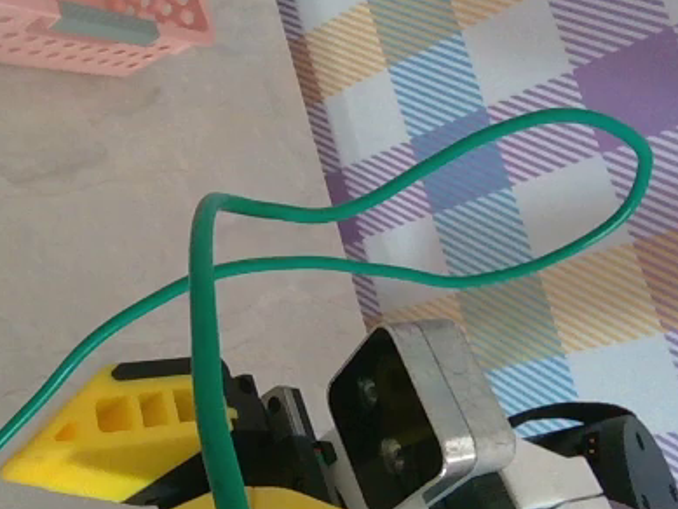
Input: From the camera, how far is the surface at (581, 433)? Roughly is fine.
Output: Around 24 cm
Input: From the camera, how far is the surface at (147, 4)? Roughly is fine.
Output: Around 49 cm
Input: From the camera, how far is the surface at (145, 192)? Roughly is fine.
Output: Around 48 cm
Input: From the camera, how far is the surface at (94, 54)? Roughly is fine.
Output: Around 43 cm
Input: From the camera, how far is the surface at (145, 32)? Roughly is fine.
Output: Around 40 cm
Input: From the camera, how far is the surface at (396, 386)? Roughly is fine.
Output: Around 18 cm
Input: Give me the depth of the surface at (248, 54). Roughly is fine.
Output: Around 68 cm
